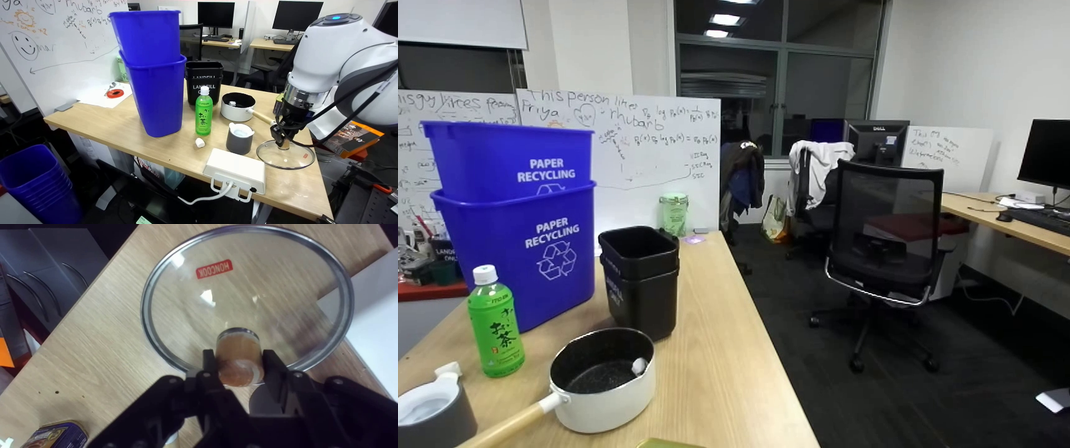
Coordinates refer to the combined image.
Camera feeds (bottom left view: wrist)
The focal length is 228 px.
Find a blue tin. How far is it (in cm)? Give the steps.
Pixel: (62, 435)
Opposite edges: (33, 433), (87, 433)
Size in pixels = 87 − 33 = 54 px
Actual size ≈ 9.0 cm
Distance from the camera = focal length × actual size ÷ size in pixels = 228 × 9.0 ÷ 54 = 38.0 cm
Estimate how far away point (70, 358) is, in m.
0.332
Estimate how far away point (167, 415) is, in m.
0.111
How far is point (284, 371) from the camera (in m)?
0.133
